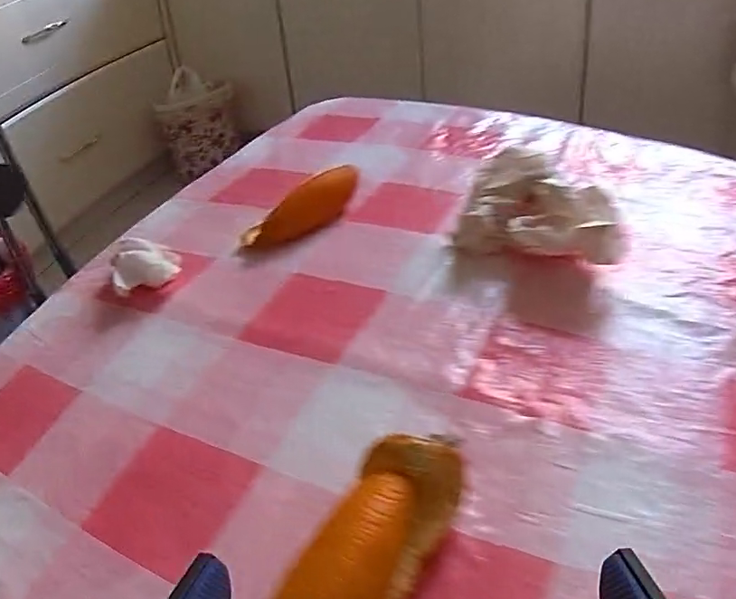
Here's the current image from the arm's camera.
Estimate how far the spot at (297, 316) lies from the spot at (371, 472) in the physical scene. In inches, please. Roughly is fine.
The vector from the spot at (371, 472) to the spot at (297, 316) has a length of 4 inches.
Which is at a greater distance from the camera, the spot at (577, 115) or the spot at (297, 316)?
As for the spot at (577, 115) and the spot at (297, 316), the farther away is the spot at (577, 115).
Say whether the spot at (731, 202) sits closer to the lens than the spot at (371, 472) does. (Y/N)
N
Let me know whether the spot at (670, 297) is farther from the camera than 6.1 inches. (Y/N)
Y
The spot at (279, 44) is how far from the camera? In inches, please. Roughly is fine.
The camera depth at the spot at (279, 44) is 52 inches.
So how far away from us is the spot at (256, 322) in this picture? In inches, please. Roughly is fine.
As far as I can tell, the spot at (256, 322) is 10 inches from the camera.
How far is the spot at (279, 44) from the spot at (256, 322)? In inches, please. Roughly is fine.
The spot at (256, 322) lies at a distance from the spot at (279, 44) of about 50 inches.
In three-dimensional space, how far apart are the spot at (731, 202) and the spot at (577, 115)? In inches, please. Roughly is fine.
The direct distance between the spot at (731, 202) and the spot at (577, 115) works out to 35 inches.
